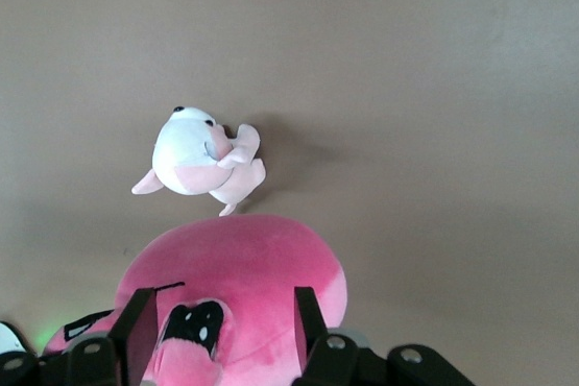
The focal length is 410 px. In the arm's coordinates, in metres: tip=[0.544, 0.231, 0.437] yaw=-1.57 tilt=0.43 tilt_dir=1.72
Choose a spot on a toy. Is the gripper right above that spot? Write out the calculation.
Toy: at (248, 297)
Where the gripper would land: (279, 246)
Error right in the picture ≈ -0.005 m
Error up in the picture ≈ -0.017 m
Picture right, in the arm's axes = (cos(yaw), sin(yaw)) = (cos(-1.57), sin(-1.57)) = (0.001, -1.000)
Picture up, in the arm's axes = (-sin(yaw), cos(yaw)) = (1.000, 0.001)
Move = error right * picture right + error up * picture up = -0.005 * (0.001, -1.000) + (-0.017) * (1.000, 0.001) = (-0.017, 0.005) m
Goal = tip + move = (0.544, 0.231) + (-0.017, 0.005) = (0.527, 0.236) m
Distance to move = sqrt((-0.017)^2 + 0.005^2) = 0.018 m
Lined up (within 0.02 m)? 0.018 < 0.02, so yes
